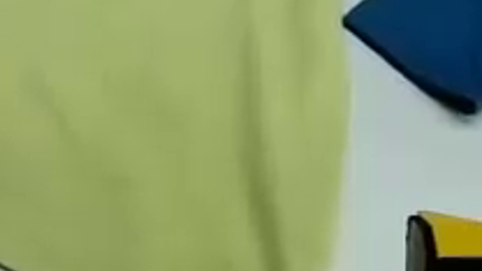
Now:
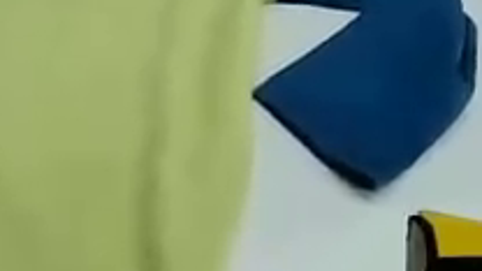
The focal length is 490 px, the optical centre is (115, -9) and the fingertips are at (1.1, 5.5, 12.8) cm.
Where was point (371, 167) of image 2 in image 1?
[469, 90]
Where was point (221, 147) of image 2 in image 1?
[316, 75]
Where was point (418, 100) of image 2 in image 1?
out of view
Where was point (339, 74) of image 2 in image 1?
[422, 0]
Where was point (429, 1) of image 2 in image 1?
out of view
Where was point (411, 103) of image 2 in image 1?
out of view
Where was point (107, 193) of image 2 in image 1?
[202, 132]
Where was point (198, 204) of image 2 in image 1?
[302, 139]
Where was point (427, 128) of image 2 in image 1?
out of view
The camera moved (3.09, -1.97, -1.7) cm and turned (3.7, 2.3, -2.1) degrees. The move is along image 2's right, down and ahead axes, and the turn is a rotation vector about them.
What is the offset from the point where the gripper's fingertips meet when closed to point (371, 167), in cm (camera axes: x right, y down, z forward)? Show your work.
Same point in image 1: (469, 90)
Lens distortion: too large to triangulate
Estimated depth ≈ 19.9 cm
Right of the camera ≈ 12.2 cm
Down from the camera ≈ 8.4 cm
From the fingertips = (right, down, depth) - fingertips = (12.2, 8.4, 19.9) - (1.1, 5.5, 12.8) = (11.1, 2.9, 7.1) cm
Between the fingers? no
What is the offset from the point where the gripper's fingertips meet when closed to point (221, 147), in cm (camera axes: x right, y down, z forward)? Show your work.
Same point in image 1: (316, 75)
Lens distortion: too large to triangulate
Estimated depth ≈ 22.5 cm
Right of the camera ≈ 5.1 cm
Down from the camera ≈ 7.6 cm
From the fingertips = (right, down, depth) - fingertips = (5.1, 7.6, 22.5) - (1.1, 5.5, 12.8) = (4.0, 2.1, 9.7) cm
Between the fingers? no
